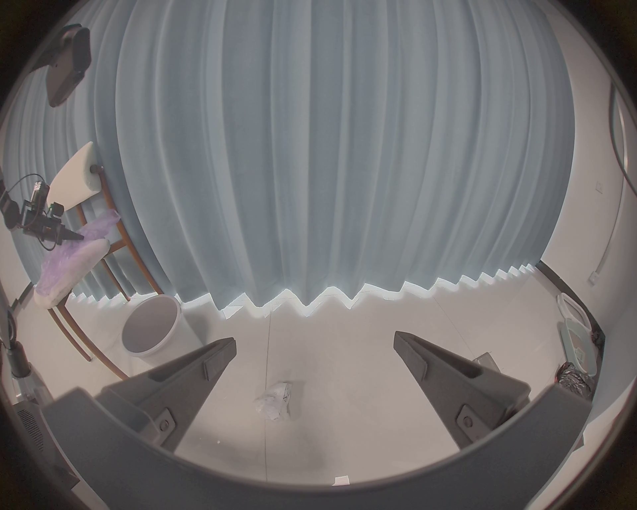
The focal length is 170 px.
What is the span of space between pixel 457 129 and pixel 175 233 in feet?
3.452

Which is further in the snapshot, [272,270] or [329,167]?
[272,270]

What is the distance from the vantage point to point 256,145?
41.3 cm

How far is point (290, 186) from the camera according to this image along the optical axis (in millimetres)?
460

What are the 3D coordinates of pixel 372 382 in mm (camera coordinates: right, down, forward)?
(174, 405, 460)

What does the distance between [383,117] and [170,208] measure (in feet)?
2.443

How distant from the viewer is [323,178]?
1.542 ft

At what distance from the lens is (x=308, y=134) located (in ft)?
1.186

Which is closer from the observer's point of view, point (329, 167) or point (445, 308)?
point (329, 167)

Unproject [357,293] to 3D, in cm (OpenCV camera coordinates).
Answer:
(17.0, 16.2, 73.0)

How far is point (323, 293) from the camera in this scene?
2.597ft

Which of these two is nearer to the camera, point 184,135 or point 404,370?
point 184,135

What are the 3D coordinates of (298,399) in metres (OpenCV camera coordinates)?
(-0.059, 0.433, 0.427)

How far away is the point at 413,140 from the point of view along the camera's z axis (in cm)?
39.8

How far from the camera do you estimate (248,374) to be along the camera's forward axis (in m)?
0.483

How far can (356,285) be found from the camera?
69.3 centimetres

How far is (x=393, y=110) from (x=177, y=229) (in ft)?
2.684

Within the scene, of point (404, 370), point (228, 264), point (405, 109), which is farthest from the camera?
point (228, 264)

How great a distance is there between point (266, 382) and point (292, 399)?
10.0 cm

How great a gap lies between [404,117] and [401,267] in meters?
0.544

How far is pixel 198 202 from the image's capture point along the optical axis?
0.462m

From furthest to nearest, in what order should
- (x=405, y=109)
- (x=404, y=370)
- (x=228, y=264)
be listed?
(x=228, y=264)
(x=404, y=370)
(x=405, y=109)

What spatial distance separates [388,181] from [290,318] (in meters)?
0.613
